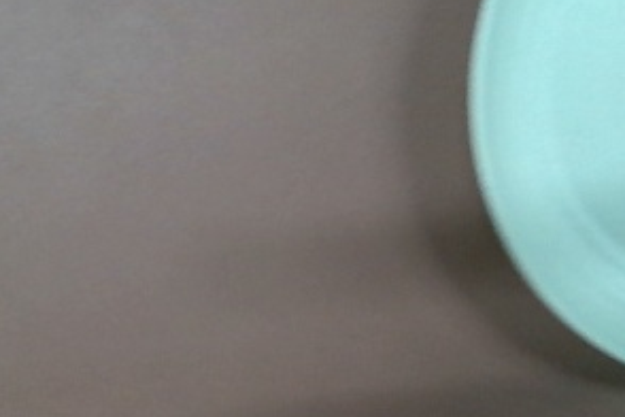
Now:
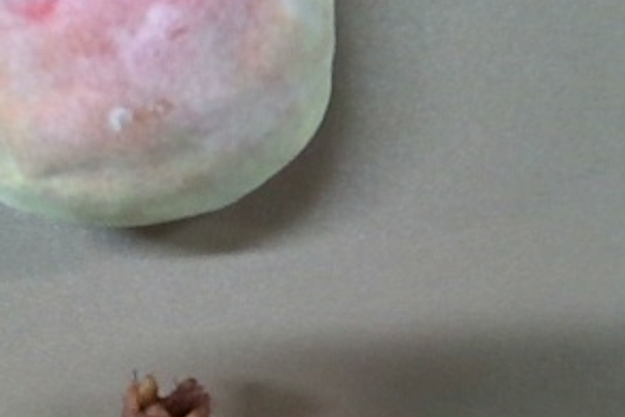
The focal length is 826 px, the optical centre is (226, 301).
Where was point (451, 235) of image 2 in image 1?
out of view
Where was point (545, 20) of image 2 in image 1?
out of view
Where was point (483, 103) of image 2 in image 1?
out of view
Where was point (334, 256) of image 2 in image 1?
out of view
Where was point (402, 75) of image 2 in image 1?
out of view
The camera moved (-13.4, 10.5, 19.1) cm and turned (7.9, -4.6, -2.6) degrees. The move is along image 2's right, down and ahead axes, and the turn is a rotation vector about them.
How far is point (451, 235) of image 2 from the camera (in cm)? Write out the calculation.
Match in image 1: out of view, so can't triangulate
Depth by eye ≈ 16.5 cm
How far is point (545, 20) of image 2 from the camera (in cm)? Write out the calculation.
Match in image 1: out of view, so can't triangulate
Depth by eye ≈ 15.8 cm
